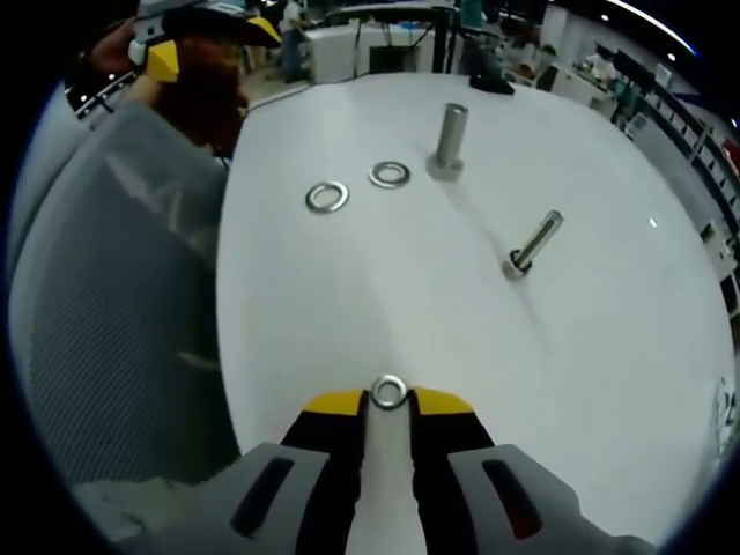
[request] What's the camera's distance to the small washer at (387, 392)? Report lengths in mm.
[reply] 124 millimetres
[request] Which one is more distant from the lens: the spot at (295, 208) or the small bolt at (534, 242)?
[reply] the spot at (295, 208)
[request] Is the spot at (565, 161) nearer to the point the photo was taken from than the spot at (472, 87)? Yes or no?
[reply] yes
